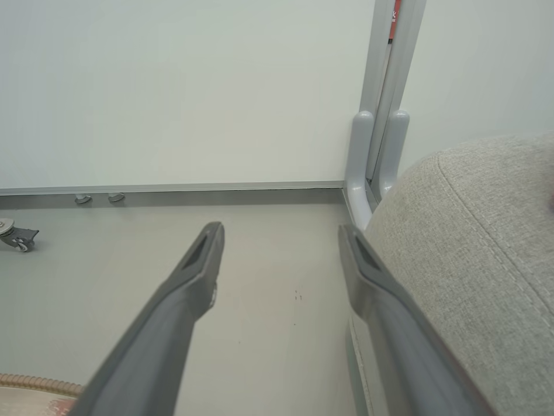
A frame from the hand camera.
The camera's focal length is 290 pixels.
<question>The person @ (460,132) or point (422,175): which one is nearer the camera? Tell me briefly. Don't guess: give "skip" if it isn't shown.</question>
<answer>skip</answer>
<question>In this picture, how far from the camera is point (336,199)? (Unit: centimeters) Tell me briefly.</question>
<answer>Somewhere near 70.9 cm.</answer>
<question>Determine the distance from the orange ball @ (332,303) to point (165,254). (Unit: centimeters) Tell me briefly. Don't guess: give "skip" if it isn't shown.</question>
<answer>skip</answer>
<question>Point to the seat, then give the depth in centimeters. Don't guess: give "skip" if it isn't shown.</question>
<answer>(481,260), 16.7 cm</answer>
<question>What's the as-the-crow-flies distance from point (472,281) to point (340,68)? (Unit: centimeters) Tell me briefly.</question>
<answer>I get 43.8 cm.</answer>
